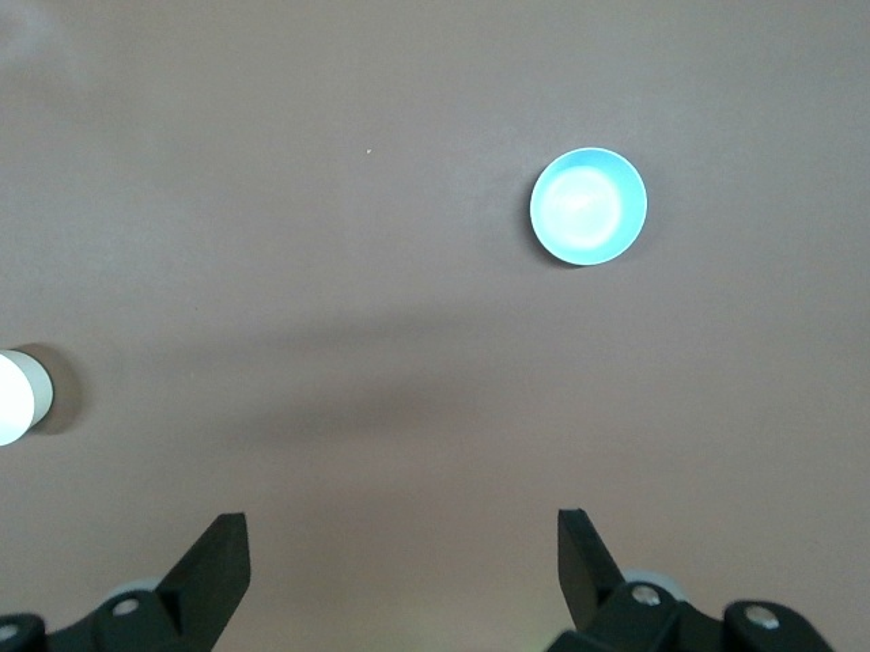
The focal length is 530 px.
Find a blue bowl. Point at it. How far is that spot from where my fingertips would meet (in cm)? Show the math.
Where the fingertips would meet: at (403, 519), depth ≈ 16.4 cm
Blue bowl: at (587, 204), depth ≈ 57.8 cm
Forward = object depth - fingertip depth = 57.8 - 16.4 = 41.4 cm
Right of the fingertips ≈ 17.5 cm
Down from the fingertips ≈ -19.6 cm
Distance = √(forward² + right² + down²) = √(41.4² + 17.5² + (-19.6)²) = 49.0 cm
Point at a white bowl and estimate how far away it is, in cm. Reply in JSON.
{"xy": [11, 398], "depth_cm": 60.4}
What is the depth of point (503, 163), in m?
0.581
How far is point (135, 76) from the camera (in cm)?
59.0
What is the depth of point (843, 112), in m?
0.549
